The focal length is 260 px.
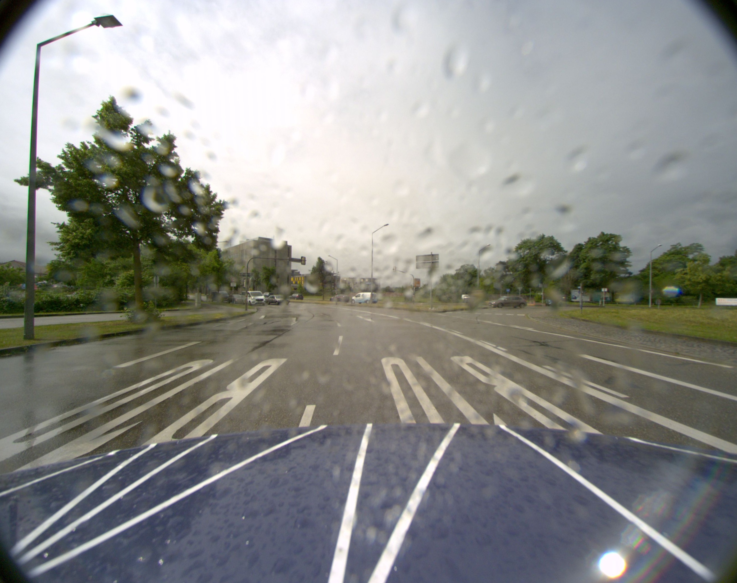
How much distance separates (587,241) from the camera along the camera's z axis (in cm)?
6233

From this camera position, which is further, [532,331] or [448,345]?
[532,331]

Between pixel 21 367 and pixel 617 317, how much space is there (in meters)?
23.8

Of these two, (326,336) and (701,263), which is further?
(701,263)

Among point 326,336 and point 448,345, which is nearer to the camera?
point 448,345

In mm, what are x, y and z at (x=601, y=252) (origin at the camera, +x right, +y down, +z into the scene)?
(48964, -8793, 54690)

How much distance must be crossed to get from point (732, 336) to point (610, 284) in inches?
2465

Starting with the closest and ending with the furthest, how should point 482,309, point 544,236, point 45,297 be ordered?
point 45,297, point 482,309, point 544,236

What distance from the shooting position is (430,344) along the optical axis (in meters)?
8.41

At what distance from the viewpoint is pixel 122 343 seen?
8868 mm

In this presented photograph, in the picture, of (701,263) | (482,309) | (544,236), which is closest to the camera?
(482,309)

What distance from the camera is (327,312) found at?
945 inches

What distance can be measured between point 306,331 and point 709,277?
2443 inches

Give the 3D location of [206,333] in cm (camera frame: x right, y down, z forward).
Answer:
(-701, 168, 1109)

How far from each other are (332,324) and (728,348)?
13.8 meters

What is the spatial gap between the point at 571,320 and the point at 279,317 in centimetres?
1863

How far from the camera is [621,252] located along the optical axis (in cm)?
6718

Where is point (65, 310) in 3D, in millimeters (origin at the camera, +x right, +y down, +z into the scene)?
(-22098, 1146, 18792)

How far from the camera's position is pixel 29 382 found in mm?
4994

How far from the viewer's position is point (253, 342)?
29.6 ft

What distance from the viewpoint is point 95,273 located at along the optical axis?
47.1 m

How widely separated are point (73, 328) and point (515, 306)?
36.7m

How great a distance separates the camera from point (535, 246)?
243 ft
